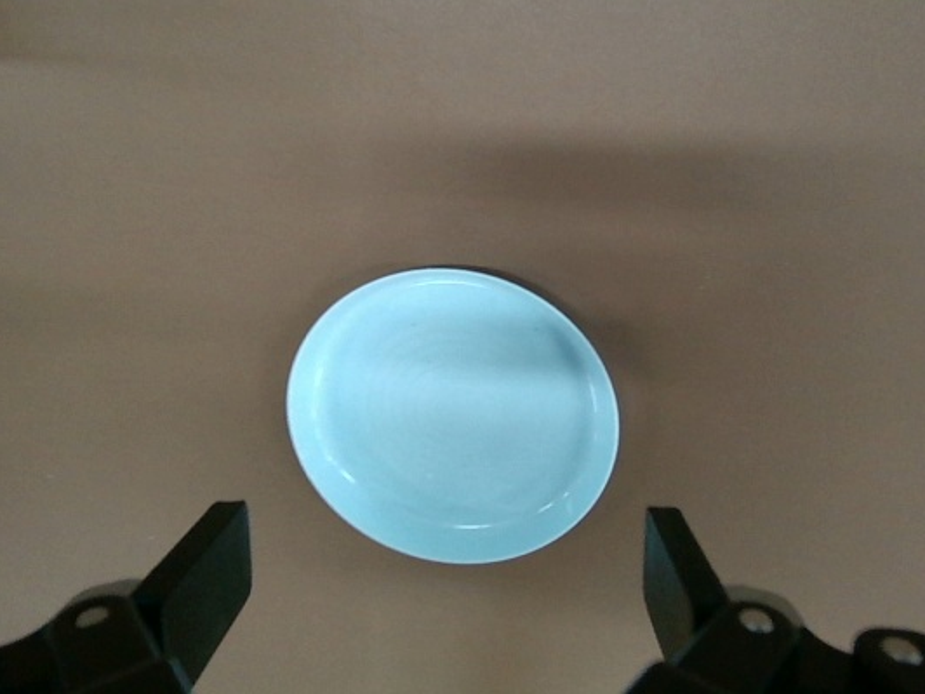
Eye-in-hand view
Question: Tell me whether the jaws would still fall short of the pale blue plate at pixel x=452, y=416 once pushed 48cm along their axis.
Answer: no

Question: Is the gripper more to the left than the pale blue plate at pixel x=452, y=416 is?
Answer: no

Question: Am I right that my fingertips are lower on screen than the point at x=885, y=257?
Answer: yes

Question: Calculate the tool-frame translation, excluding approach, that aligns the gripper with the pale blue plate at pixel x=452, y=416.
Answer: 1.3cm left and 4.5cm down

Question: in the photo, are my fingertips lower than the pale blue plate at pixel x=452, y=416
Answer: yes

